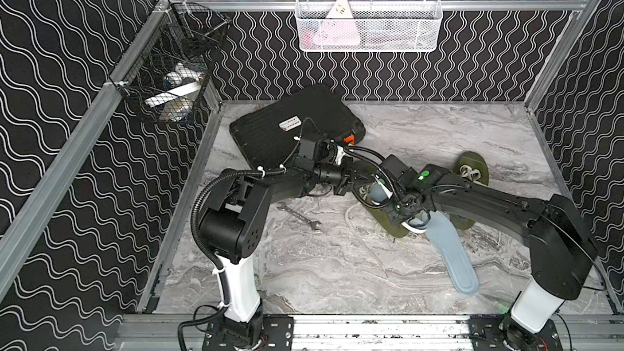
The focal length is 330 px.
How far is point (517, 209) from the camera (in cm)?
50.1
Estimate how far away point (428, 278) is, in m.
0.841
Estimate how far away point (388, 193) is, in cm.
70.5
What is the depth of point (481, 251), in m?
0.889
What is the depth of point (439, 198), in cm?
61.3
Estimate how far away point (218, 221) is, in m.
0.520
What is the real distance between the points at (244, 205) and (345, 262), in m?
0.433
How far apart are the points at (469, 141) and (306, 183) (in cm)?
62.6
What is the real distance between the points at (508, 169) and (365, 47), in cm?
58.9
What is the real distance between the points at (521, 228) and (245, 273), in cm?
46.7
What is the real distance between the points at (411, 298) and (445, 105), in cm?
69.2
